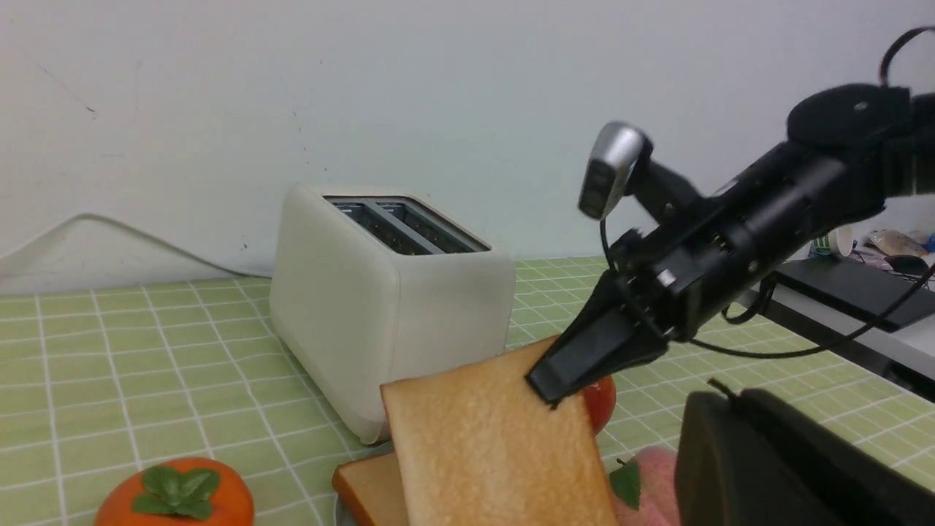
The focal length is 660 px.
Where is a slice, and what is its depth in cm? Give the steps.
Pixel: (501, 468)
Endpoints: (400, 471), (592, 430)
Span in pixels = √((592 - 400)² + (471 - 430)²) = 196 px
Real span ≈ 10.9 cm
Depth = focal length · real span / span in pixels = 660 · 10.9 / 196 = 36.7 cm
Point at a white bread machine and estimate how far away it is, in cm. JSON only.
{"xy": [391, 293], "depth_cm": 47.0}
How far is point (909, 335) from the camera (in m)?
1.111
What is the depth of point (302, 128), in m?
0.742
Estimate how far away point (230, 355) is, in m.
0.602
